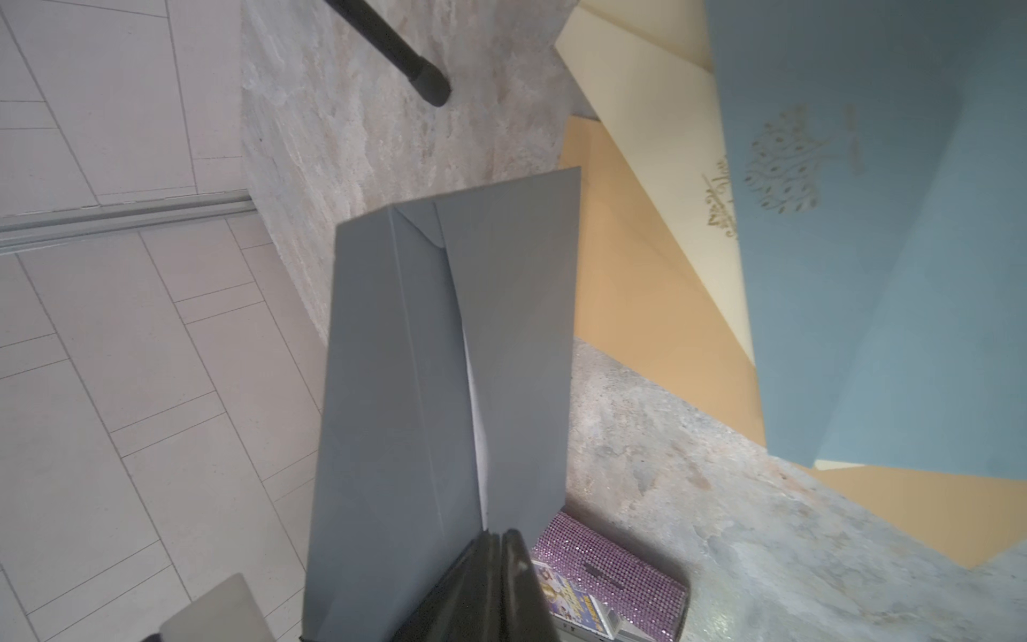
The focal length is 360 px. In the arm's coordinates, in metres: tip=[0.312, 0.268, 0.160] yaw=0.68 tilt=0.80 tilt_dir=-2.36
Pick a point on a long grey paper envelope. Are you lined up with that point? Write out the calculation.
Long grey paper envelope: pixel (454, 268)
Going straight down, the gripper lands at: (703, 340)
Error right in the picture ≈ -0.050 m
Error up in the picture ≈ 0.051 m
Picture right, in the arm's axes = (cos(yaw), sin(yaw)) = (cos(0.68), sin(0.68)) = (0.778, 0.629)
Picture up, in the arm's axes = (-sin(yaw), cos(yaw)) = (-0.629, 0.778)
Move = error right * picture right + error up * picture up = -0.050 * (0.778, 0.629) + 0.051 * (-0.629, 0.778) = (-0.071, 0.008) m
Goal = tip + move = (0.312, 0.268) + (-0.071, 0.008) = (0.241, 0.276) m
Distance to move = sqrt((-0.071)^2 + 0.008^2) = 0.071 m
Lined up (within 0.02 m)? 0.071 >= 0.02, so no
